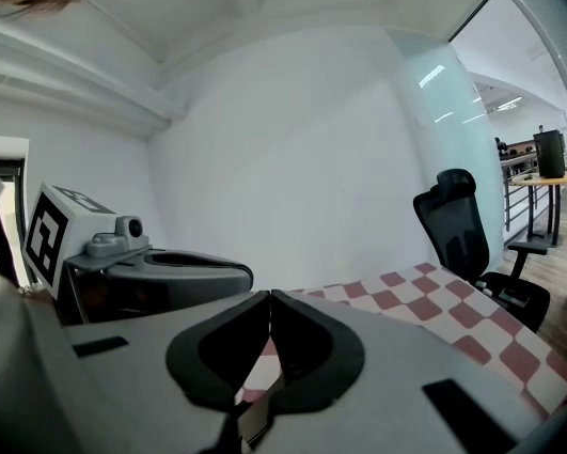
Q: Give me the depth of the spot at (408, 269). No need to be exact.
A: About 52 centimetres.
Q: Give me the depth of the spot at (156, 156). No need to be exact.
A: About 110 centimetres.
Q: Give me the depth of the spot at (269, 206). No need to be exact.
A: About 109 centimetres.
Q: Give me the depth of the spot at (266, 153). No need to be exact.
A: About 102 centimetres.
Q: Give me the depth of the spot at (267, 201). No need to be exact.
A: About 108 centimetres.
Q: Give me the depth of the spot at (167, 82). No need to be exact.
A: About 95 centimetres.
